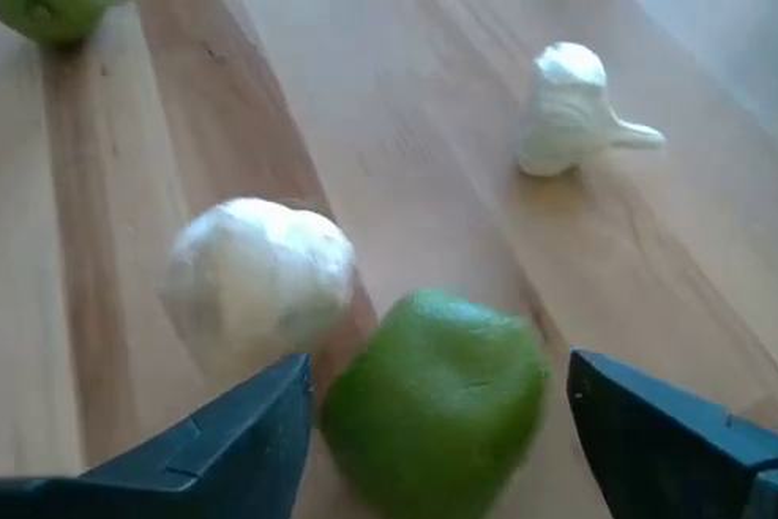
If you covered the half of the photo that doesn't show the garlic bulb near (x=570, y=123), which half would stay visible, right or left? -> Right
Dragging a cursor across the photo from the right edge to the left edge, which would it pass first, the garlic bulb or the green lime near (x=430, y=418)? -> The garlic bulb
